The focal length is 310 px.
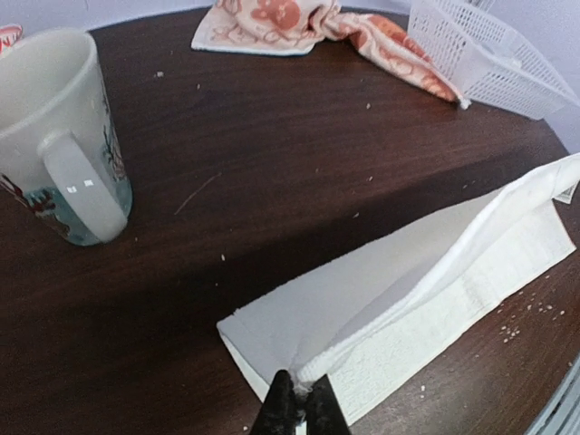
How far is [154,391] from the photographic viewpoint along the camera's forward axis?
0.171 metres

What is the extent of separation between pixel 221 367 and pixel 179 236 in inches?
4.08

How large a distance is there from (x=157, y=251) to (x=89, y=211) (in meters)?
0.113

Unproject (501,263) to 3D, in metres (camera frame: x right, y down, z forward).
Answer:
(0.223, 0.040, 0.280)

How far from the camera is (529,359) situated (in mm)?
240

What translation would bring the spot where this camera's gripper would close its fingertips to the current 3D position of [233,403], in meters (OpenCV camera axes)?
(-0.045, 0.067, 0.088)

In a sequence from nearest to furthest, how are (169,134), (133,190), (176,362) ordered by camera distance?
(176,362) → (133,190) → (169,134)

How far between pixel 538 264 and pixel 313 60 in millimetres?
395

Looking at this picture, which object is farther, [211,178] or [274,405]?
[211,178]

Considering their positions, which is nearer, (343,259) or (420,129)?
(343,259)

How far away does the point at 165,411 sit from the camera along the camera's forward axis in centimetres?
16.7

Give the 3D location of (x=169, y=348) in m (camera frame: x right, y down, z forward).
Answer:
(-0.088, 0.084, 0.188)

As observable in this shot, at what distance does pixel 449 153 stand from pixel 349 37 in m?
0.225

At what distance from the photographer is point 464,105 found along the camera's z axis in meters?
0.375

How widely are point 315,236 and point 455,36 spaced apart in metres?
0.360

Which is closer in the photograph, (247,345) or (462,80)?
(247,345)

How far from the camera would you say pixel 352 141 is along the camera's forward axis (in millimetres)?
309

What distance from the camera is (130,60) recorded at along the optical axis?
304mm

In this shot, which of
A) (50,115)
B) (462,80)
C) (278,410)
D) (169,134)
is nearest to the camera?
(278,410)

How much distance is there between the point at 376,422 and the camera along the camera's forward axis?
7.54 inches

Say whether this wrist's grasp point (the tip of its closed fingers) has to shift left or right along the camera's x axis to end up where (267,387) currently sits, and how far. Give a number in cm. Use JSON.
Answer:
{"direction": "left", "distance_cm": 2.1}

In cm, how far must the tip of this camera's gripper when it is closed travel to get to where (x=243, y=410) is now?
11.9

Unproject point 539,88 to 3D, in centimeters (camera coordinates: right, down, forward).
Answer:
(39.0, -22.2, 34.9)

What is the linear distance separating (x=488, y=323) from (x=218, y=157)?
0.990 ft

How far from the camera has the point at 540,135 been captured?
458 millimetres

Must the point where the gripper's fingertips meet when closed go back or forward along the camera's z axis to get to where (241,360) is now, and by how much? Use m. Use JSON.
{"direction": "forward", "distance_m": 0.102}

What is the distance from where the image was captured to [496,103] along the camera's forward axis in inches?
16.51
